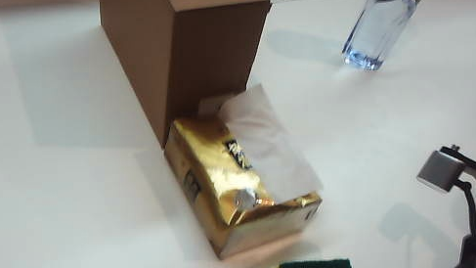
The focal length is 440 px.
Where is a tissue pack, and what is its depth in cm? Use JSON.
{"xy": [240, 217], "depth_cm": 37.9}
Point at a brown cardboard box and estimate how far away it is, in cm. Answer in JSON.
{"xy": [184, 10], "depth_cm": 35.6}
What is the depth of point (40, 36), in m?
0.569
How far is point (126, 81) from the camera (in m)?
0.544
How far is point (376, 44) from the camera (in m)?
0.615
